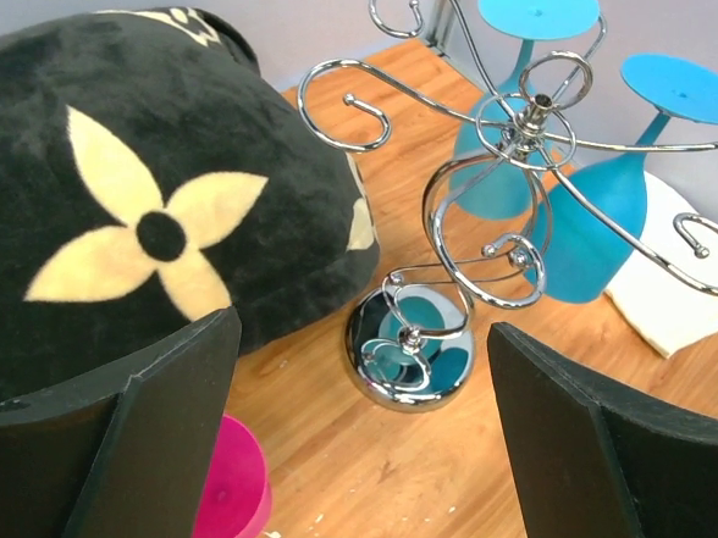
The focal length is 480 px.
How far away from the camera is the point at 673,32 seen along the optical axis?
58.2 cm

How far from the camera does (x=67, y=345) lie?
12.44 inches

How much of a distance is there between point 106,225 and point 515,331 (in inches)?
10.95

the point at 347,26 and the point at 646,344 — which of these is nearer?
the point at 646,344

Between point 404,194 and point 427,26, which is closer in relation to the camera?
point 404,194

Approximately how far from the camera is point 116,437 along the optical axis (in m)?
0.078

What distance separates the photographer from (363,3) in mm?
715

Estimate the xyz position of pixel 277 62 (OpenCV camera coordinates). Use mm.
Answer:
(-118, -301, 692)

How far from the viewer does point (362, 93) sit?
74.3 centimetres

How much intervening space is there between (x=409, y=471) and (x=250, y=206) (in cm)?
29.7

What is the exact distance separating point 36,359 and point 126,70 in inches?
8.33

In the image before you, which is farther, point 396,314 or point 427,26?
point 427,26

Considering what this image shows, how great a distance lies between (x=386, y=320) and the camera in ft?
1.711

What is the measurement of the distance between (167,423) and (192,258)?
0.851 feet

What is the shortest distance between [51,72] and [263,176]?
0.522 ft

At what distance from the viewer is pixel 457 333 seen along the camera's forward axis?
468mm

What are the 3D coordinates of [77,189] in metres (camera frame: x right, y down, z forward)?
(-0.180, -0.051, 0.304)

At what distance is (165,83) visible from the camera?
352 millimetres

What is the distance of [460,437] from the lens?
1.601 feet

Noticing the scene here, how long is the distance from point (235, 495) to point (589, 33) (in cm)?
72.5

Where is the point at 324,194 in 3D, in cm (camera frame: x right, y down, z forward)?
(-2.9, -6.2, 39.5)

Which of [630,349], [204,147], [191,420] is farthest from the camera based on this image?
[630,349]

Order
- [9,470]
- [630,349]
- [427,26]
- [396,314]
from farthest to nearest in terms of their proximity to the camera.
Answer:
[427,26]
[630,349]
[396,314]
[9,470]
